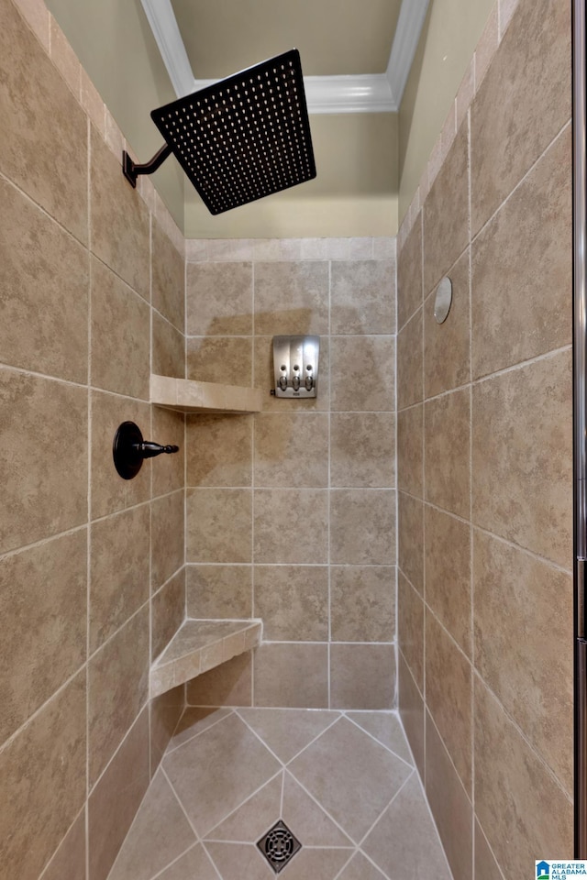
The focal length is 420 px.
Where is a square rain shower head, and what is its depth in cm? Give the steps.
Position in the image: (243, 133)
Edges: (184, 170), (304, 94)
Size in the image = √((304 − 184)² + (170 − 94)²) = 142 px
True size ≈ 34.2 cm
Distance = focal length × true size ÷ size in the image = 420 × 34.2 ÷ 142 = 101.2 cm
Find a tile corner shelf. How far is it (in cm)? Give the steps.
Position in the image: (201, 650)
Edges: (150, 676), (260, 621)
Size in the image = √((260 − 150)² + (676 − 621)²) = 123 px
True size ≈ 38.7 cm
Distance = focal length × true size ÷ size in the image = 420 × 38.7 ÷ 123 = 132.1 cm
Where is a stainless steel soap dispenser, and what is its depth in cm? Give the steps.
Position in the image: (296, 366)
Edges: (295, 397), (296, 336)
Size in the image = √((296 − 295)² + (397 − 336)²) = 61 px
True size ≈ 20.9 cm
Distance = focal length × true size ÷ size in the image = 420 × 20.9 ÷ 61 = 143.9 cm
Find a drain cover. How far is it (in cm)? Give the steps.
Position in the image: (279, 846)
Edges: (277, 873), (280, 819)
Size in the image = √((280 − 277)² + (873 − 819)²) = 54 px
True size ≈ 13.3 cm
Distance = focal length × true size ÷ size in the image = 420 × 13.3 ÷ 54 = 103.4 cm
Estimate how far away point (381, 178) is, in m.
1.50
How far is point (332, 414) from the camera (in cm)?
150.0
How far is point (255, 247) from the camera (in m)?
1.51
